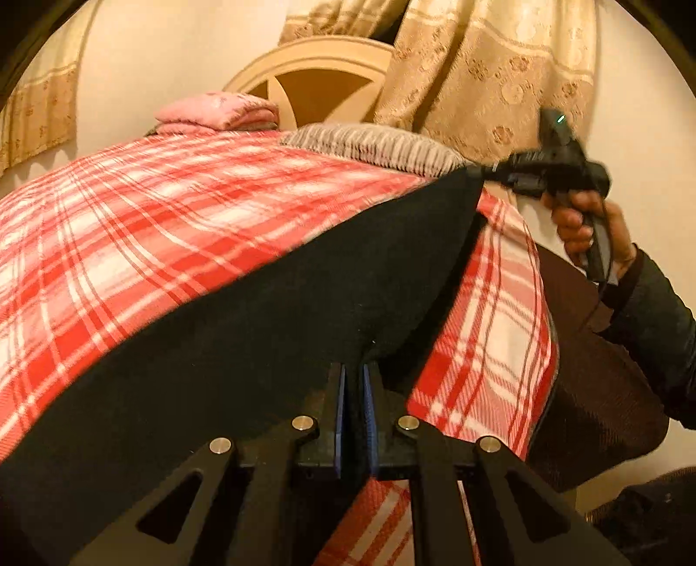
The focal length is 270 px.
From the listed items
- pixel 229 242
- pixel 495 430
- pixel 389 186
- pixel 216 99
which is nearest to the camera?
pixel 495 430

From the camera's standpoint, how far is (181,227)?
253 mm

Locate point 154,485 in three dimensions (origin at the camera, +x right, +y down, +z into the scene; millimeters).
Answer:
(-88, 83, 74)

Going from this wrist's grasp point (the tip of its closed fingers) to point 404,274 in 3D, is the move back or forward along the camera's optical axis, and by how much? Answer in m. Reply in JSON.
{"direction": "forward", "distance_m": 0.053}

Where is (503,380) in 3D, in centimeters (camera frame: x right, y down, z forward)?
(10.9, 5.6, 16.2)

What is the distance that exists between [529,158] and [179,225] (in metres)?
0.426

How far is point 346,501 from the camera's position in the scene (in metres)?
0.093

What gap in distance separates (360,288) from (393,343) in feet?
0.143

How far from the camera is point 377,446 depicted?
0.224 ft

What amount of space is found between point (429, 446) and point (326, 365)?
7.9 centimetres

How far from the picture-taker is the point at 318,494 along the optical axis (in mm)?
90

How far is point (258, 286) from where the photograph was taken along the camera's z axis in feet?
0.574

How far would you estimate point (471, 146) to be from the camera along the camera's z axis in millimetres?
832

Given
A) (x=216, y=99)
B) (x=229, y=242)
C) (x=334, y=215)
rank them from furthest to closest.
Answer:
(x=216, y=99) > (x=334, y=215) > (x=229, y=242)

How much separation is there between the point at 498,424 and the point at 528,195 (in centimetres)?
29.9

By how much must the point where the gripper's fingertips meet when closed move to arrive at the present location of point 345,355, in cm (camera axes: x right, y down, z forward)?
(-0.2, -0.7, 0.7)

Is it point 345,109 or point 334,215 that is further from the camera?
point 345,109

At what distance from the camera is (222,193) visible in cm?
34.9

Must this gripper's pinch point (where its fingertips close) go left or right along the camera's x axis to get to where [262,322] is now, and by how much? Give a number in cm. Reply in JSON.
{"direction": "left", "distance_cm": 5.0}

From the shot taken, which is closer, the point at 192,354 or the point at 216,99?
the point at 192,354

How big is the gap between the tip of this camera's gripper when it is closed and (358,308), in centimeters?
4.3

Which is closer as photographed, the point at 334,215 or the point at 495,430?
the point at 495,430

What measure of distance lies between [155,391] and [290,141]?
0.869 meters

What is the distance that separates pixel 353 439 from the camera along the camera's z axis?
108 mm

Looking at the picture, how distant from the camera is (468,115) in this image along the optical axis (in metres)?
0.754

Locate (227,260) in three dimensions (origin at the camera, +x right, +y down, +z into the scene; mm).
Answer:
(-109, -36, 218)

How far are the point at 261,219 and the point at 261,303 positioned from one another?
16.9 cm
